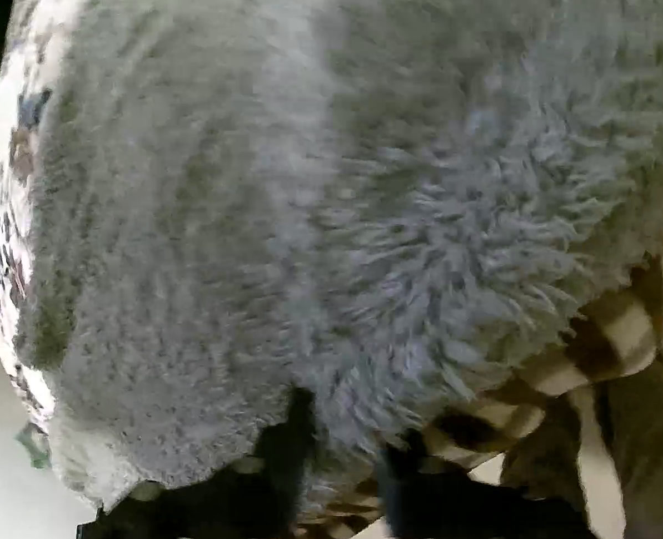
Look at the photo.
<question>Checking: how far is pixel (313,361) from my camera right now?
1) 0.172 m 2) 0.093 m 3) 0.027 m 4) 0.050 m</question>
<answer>2</answer>
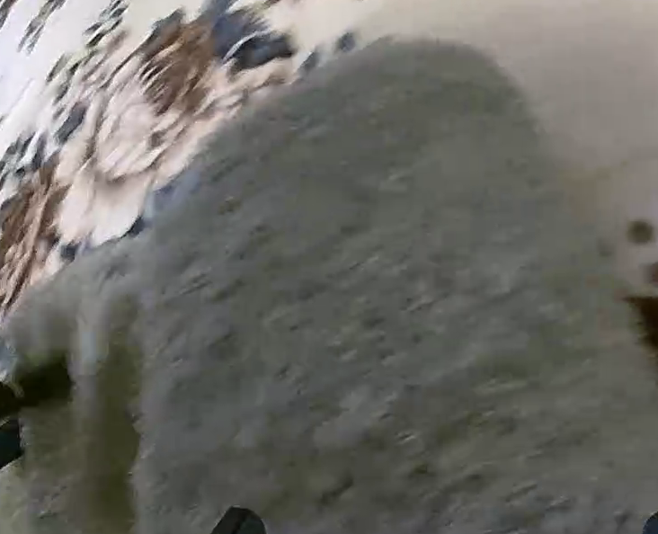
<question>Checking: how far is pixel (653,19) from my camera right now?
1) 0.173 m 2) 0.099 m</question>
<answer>1</answer>
